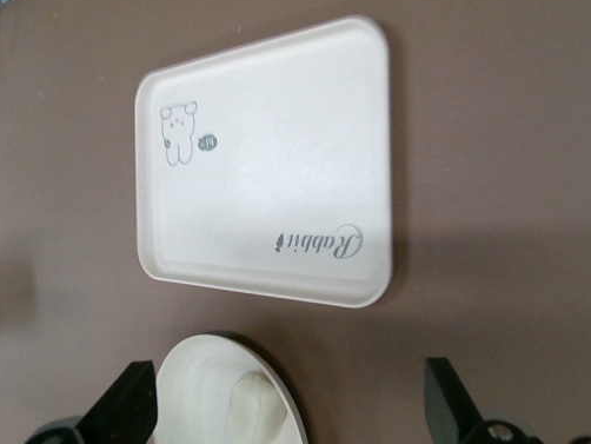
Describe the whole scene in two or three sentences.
A white rectangular tray with rounded corners lies on a plain brown surface, printed with a cartoon animal and some grey lettering that appears upside down. Below it, partly cut off by the edge of the view, is a round white bowl with a smooth, pale object inside. Your two black gripper fingers reach in from the bottom on either side.
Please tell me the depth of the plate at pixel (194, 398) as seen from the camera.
460 mm
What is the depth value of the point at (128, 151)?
536 mm
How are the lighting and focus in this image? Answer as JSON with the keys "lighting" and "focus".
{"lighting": "fairly even and somewhat dim, with soft shadows", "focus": "slightly soft, but objects are clear enough to make out"}
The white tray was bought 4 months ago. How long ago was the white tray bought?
4 months ago
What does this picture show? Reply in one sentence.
Your black gripper fingers are at the bottom of the view, near a white bowl holding a pale object, with a white printed tray lying on a brown surface beyond them.
